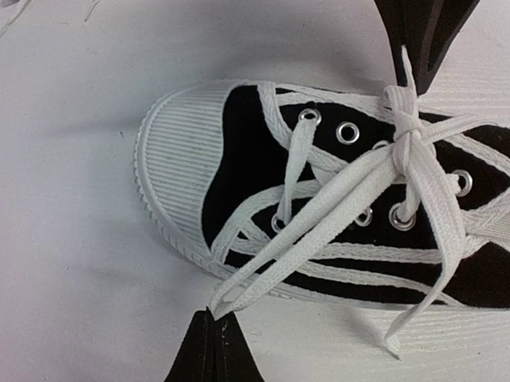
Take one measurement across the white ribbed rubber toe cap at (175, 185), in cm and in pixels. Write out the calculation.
Physical span ≈ 6.8 cm
Endpoints: (167, 239), (190, 89)
Apparent span = √((190 - 167)² + (239 - 89)²) = 152 px
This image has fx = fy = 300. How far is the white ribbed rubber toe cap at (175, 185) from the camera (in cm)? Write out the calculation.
Distance from the camera = focal length · physical span / apparent span = 300 · 6.8 / 152 = 13.4 cm
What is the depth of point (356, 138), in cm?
10.0
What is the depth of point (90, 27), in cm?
22.5
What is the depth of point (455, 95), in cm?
13.9
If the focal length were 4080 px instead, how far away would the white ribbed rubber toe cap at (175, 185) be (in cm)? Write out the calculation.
Distance from the camera = focal length · physical span / apparent span = 4080 · 6.8 / 152 = 182.5 cm
